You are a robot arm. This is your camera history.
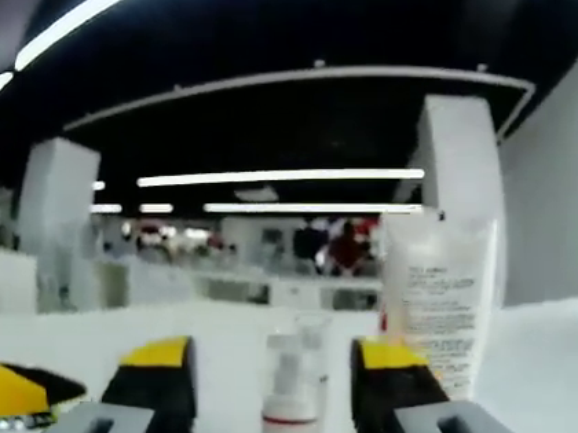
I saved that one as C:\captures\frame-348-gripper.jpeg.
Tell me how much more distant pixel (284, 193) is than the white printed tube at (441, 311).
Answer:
Depth difference is 4.93 m.
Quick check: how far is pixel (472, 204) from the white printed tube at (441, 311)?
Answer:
It comes to 2.72 m.
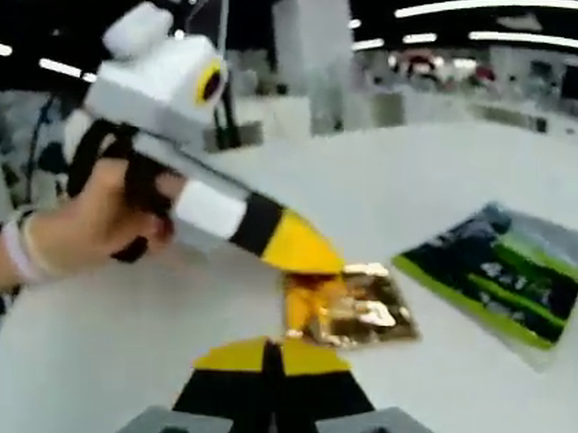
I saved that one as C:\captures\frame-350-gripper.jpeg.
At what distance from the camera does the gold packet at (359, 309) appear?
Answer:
Maybe 0.14 m.
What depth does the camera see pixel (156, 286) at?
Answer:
0.17 m, roughly.
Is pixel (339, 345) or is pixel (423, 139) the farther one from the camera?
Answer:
Farther: pixel (423, 139)
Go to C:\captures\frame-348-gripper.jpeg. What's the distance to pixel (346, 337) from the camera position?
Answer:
It's 0.60 m away.
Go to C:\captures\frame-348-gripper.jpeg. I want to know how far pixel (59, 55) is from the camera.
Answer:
It's 2.17 m away.
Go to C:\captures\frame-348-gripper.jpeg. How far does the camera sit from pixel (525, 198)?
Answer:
2.63 m from the camera.
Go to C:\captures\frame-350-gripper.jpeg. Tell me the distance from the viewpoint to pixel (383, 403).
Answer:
It's 0.09 m away.
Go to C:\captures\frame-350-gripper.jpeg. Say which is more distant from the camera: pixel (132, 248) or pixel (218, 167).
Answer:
Pixel (218, 167), it's more distant.
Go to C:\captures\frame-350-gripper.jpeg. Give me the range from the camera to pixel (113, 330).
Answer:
That's 0.13 m.
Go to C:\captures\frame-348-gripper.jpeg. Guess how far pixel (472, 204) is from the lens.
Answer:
Close to 2.30 m.
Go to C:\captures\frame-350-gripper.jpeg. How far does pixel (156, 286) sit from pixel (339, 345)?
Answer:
It's about 0.12 m.
